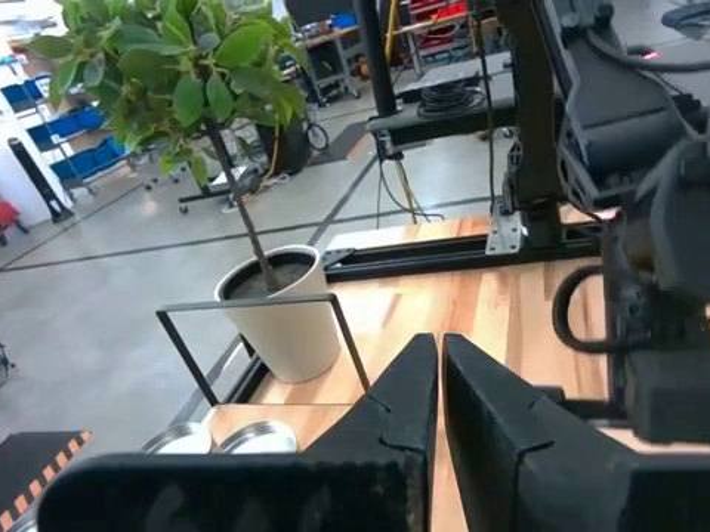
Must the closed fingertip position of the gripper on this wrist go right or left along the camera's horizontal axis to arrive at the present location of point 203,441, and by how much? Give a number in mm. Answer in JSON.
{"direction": "left", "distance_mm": 131}

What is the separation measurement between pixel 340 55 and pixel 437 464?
20.431ft

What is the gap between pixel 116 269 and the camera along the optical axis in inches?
155.68

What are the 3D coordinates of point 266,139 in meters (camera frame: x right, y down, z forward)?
(-0.863, -1.259, 4.869)

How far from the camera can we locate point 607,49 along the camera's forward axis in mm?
309

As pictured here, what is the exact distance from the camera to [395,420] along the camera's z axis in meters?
0.07

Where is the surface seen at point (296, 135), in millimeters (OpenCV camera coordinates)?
(-581, -1331, 4951)

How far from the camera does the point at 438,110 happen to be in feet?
3.41

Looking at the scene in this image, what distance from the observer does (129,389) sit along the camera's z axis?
2.42 m

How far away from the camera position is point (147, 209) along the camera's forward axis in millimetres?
5299

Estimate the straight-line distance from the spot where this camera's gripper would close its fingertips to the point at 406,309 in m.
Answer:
0.58

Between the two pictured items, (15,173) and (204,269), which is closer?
(204,269)

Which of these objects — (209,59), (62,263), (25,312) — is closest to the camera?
(209,59)

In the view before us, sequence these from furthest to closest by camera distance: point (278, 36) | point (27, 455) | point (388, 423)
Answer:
point (27, 455)
point (278, 36)
point (388, 423)

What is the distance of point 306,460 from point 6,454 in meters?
2.73

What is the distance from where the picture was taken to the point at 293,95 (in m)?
0.50

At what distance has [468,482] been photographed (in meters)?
0.08

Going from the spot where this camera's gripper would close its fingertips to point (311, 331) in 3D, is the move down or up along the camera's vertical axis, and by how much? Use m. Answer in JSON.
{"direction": "down", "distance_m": 0.059}

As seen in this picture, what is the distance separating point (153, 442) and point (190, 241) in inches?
149.98

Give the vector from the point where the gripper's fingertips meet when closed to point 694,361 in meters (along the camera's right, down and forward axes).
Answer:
(0.153, 0.028, 0.119)

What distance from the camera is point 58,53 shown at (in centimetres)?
42.3

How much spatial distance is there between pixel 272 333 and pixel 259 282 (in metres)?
0.08

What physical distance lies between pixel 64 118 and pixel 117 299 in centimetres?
338.9

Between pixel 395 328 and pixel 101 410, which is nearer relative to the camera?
pixel 395 328

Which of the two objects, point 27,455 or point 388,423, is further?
point 27,455

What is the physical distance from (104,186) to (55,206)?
0.66 m

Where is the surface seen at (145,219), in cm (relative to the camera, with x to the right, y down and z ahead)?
(-206.5, -46.2, 493.6)
